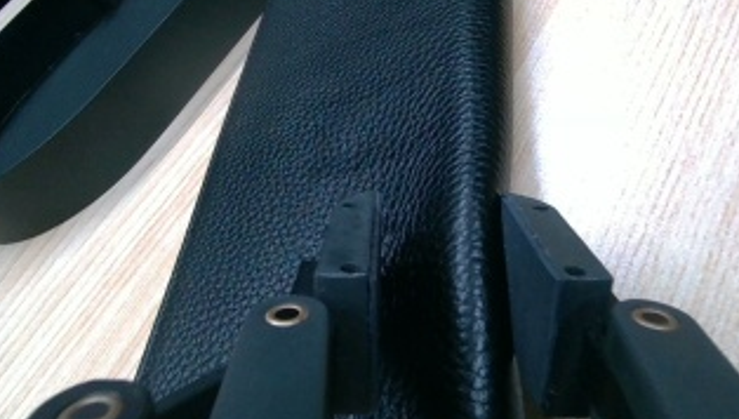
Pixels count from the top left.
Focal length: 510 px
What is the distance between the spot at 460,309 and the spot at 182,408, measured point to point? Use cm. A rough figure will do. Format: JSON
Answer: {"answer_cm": 5}
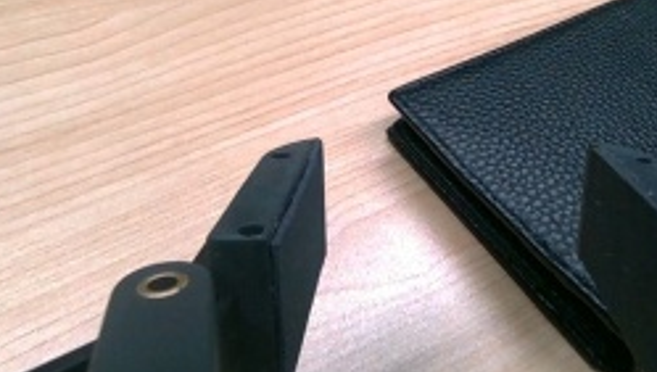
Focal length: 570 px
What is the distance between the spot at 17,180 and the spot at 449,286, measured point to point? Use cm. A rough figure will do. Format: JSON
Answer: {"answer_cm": 12}
